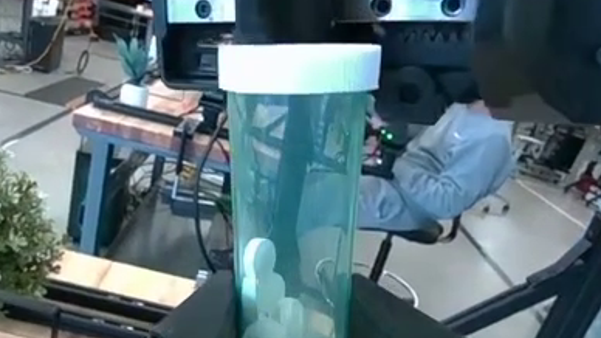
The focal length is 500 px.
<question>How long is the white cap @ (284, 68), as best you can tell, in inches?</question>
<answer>1.1 in</answer>
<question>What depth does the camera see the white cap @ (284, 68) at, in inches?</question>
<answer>3.1 in</answer>
